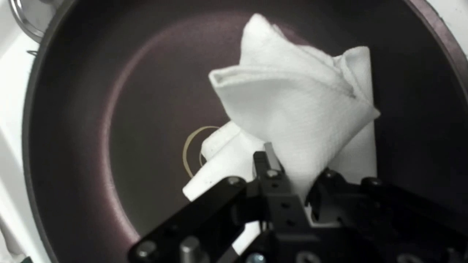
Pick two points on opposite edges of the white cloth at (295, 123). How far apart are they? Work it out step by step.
True size: about 9.2 cm
Endpoints: (223, 107), (373, 141)
Apparent size = sqrt((373 - 223)^2 + (141 - 107)^2) = 154 px
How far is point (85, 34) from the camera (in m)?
0.218
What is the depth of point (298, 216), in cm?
8.9
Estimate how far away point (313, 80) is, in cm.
13.2
